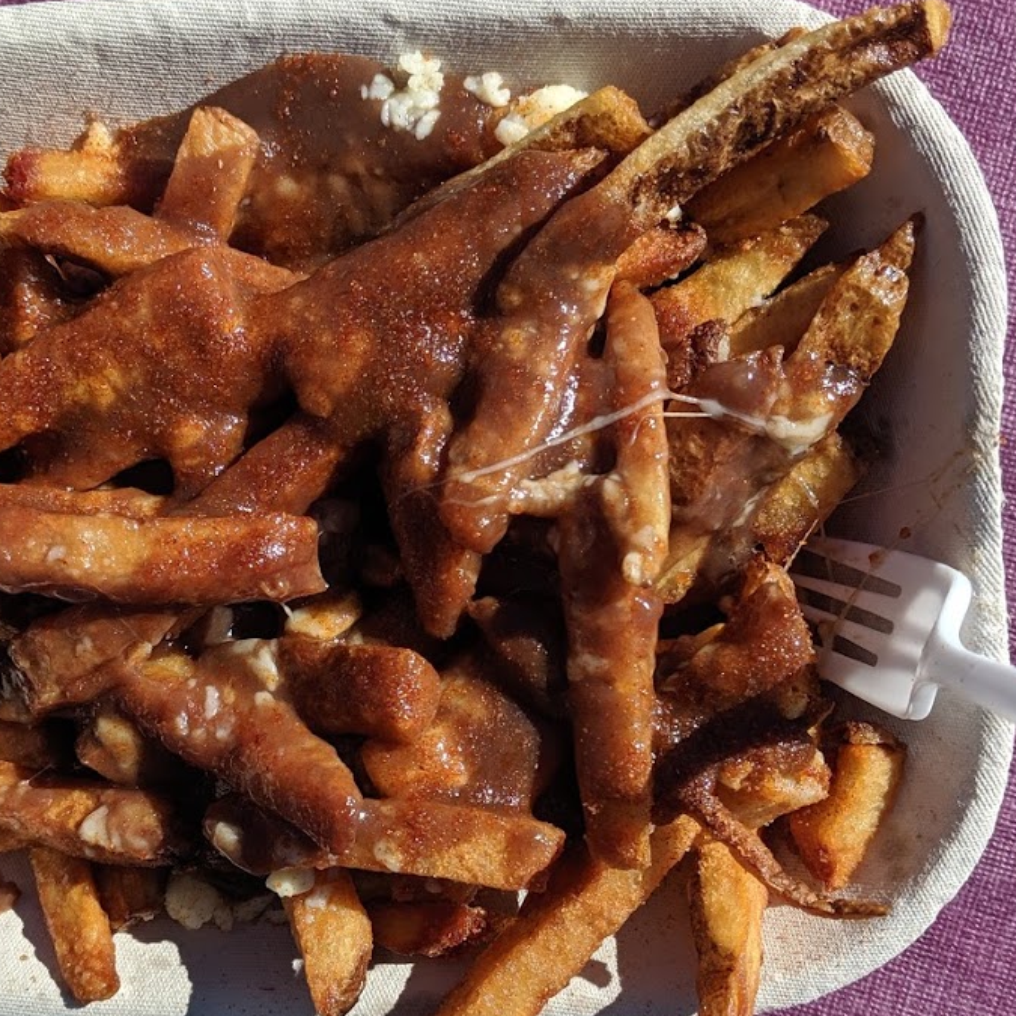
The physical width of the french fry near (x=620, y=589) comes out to 1.3 centimeters.
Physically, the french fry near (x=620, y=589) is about 7.8 centimeters in length.
